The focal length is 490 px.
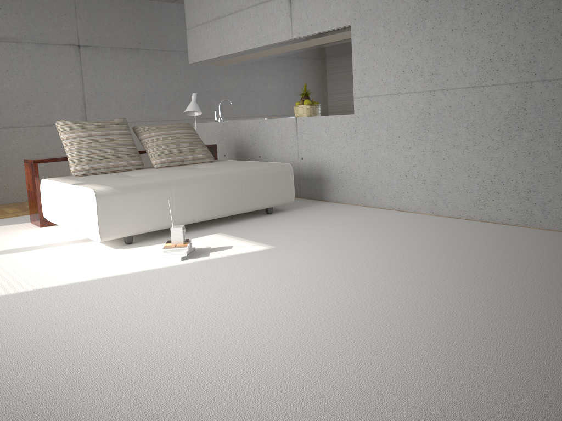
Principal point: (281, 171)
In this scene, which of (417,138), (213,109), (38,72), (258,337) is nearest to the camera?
(258,337)

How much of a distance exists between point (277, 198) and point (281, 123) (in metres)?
1.46

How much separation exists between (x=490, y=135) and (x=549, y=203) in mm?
724

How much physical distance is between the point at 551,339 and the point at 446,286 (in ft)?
2.35

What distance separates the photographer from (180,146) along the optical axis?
5.71m

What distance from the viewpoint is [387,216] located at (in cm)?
472

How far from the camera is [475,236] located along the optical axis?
3805 mm

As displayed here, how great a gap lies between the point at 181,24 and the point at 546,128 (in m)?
6.62

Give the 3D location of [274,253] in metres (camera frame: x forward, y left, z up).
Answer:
(3.63, 0.05, -0.61)

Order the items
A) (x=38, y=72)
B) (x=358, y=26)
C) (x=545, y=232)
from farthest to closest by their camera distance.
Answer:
(x=38, y=72), (x=358, y=26), (x=545, y=232)

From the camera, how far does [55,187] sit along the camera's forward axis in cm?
464

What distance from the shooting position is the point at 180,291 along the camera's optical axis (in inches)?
115

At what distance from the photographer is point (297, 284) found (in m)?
2.92

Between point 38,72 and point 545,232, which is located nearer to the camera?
point 545,232

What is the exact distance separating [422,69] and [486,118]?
79 centimetres

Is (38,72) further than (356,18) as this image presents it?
Yes

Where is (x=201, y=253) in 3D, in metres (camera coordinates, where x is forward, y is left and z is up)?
(3.74, 0.62, -0.63)

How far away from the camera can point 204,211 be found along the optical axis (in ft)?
14.9

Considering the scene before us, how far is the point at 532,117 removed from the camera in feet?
12.8

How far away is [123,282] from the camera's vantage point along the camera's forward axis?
124 inches

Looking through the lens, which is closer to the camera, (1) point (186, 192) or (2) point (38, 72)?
(1) point (186, 192)

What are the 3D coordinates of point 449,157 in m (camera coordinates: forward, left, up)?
(4.49, -1.56, 0.14)

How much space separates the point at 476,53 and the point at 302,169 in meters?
2.53
